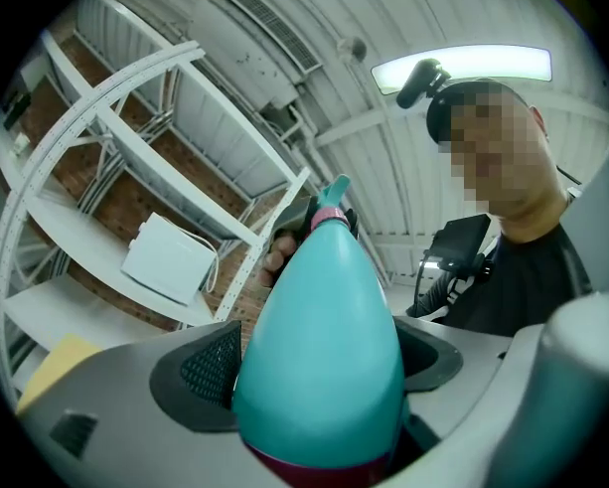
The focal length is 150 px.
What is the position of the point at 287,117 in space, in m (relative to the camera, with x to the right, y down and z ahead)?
(-0.193, -1.358, 1.343)

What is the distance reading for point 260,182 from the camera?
3.355ft

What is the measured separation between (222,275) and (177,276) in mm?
766

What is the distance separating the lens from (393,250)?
2.779 m

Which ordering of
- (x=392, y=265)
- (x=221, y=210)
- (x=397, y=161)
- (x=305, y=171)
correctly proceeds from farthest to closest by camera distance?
(x=392, y=265)
(x=397, y=161)
(x=305, y=171)
(x=221, y=210)

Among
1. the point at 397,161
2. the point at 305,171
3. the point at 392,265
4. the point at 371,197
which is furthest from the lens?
the point at 392,265

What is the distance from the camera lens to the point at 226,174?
1088 millimetres

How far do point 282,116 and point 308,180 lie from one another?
773 millimetres

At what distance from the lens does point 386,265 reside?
3.424m

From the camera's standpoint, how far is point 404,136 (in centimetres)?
110.1

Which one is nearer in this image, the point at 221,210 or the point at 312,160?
the point at 221,210

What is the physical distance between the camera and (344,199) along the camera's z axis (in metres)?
1.709

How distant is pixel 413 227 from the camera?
6.578ft

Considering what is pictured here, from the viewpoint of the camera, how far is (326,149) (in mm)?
1639

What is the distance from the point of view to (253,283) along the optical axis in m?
1.407

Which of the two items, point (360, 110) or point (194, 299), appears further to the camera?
point (360, 110)

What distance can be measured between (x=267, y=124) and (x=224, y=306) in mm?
1558

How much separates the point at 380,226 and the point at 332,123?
176.6 centimetres

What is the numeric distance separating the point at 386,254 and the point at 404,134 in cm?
246.4

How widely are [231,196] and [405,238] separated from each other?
100.20 inches

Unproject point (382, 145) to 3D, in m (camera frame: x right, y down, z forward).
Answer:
(0.809, -1.034, 1.298)

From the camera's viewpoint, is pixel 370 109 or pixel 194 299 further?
pixel 370 109

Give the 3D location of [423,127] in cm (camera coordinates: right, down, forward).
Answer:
(106.5, -106.3, 92.9)
